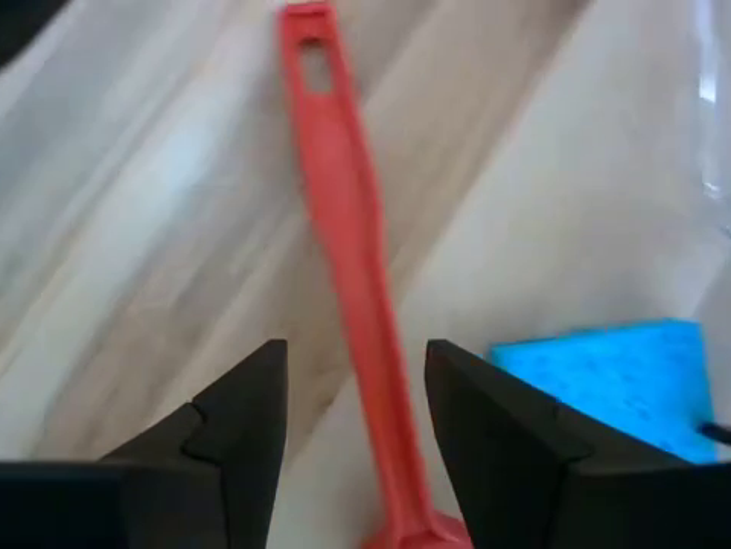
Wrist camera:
### What is the lateral distance, with direction, from the gripper tips to the bright-blue sponge seen at (625, 372)? Use centimetres. Return JSON. Count right as positive.
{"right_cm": 8.3}

### Please give the horizontal and the vertical move that line up the jaws with the red brush seen at (334, 154). Use centimetres. Return JSON. Count right and down as positive.
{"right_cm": -0.5, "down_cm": -4.0}

### Say whether I should move up or down, in my camera's view, to point at the bright-blue sponge seen at (625, 372). Return JSON.
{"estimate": "down"}

### Is the gripper going to be short of the bright-blue sponge seen at (625, 372) even after moving 6 centimeters in the direction it points? Return JSON.
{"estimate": false}

